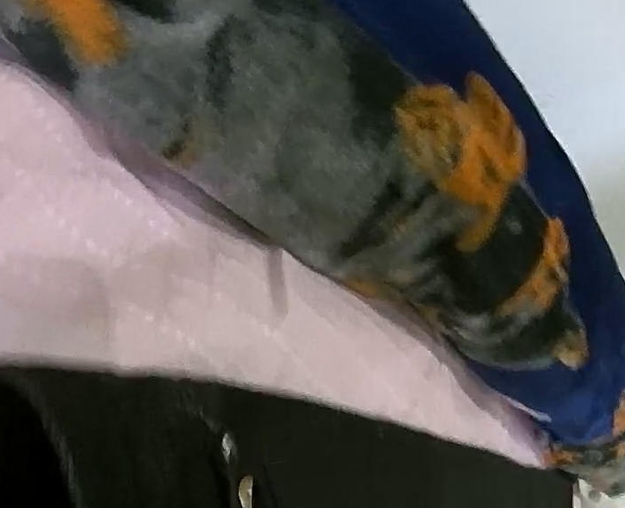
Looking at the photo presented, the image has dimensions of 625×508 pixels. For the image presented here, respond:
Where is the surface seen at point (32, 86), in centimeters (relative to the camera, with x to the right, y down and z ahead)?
(-7.2, -4.8, 13.0)

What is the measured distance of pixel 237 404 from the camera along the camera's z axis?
159 mm

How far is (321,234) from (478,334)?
0.426ft

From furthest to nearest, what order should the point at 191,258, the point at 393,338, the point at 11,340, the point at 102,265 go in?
the point at 393,338 > the point at 191,258 > the point at 102,265 > the point at 11,340

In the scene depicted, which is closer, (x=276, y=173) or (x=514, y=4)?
(x=276, y=173)

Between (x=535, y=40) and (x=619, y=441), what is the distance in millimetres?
381

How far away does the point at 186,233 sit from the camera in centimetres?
17.0

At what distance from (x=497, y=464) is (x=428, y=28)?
0.992 feet

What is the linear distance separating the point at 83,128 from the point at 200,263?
0.06m

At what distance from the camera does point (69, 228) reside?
13.2 cm

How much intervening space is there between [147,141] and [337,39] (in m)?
0.06

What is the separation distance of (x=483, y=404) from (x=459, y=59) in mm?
265

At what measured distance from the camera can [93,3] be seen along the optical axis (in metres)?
0.12

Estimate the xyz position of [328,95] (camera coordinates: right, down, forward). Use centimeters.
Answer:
(0.6, -4.8, 16.3)

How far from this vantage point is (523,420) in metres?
0.48

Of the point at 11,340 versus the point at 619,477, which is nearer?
the point at 11,340

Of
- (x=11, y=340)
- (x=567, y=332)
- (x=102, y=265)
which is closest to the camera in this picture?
(x=11, y=340)

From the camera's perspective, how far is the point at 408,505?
0.24m

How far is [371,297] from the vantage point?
257 mm

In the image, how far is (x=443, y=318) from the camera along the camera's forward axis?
0.28 metres

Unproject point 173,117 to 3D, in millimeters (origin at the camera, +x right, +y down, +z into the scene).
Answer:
(-38, -39, 150)

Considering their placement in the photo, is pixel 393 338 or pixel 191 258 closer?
pixel 191 258

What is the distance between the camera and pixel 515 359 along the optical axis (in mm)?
312
